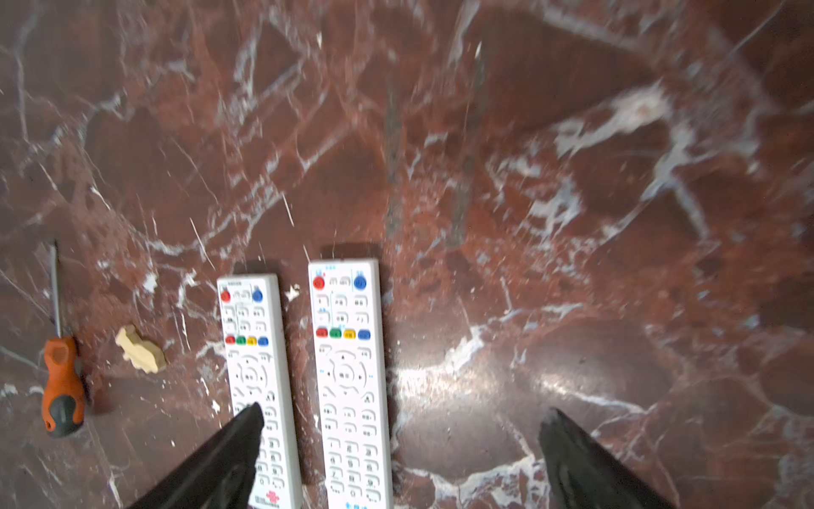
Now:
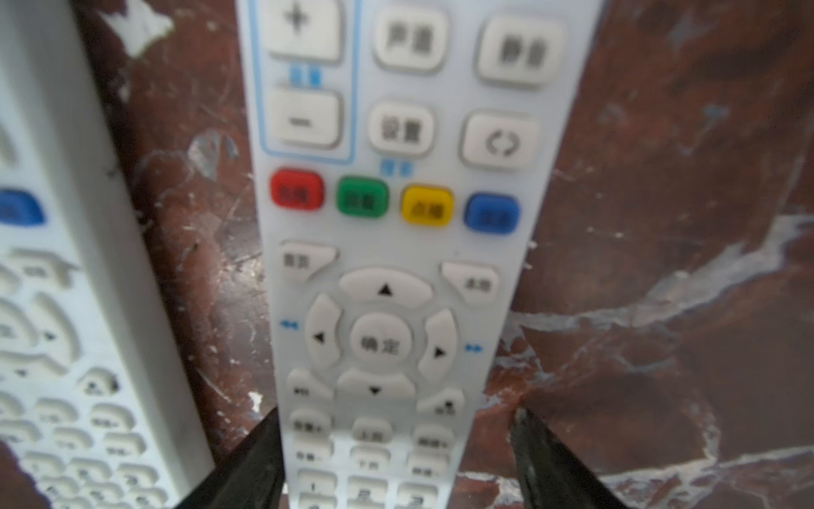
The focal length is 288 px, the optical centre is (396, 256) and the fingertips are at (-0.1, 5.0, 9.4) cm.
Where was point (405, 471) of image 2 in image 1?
[360, 432]
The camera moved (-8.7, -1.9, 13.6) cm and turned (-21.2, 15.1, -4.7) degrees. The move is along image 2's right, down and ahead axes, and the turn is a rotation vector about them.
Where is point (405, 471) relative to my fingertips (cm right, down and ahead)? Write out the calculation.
Match in image 1: (360, 432)
Lens distortion: small
Corrected for the turn = (360, 432) rotated by (21.2, -15.1, 4.7) degrees = (279, 309)
Disparity in y = 309 - 471 = -162 px
Pixels from centre = 309 - 256 = 53 px
Depth = (focal length * move down - pixels from centre * move ahead) / disparity = (288 * (-1.9) - 53 * 13.6) / (-162) = (-547.2 - 720.8) / (-162) = -1268 / (-162) = 7.8 cm
Right of the camera ~ 0.2 cm
Down from the camera ~ 5.5 cm
From the fingertips = (right, down, depth) - fingertips = (0.2, 5.5, 7.8) - (-0.1, 5.0, 9.4) = (0.3, 0.5, -1.6) cm
Between the fingers? yes
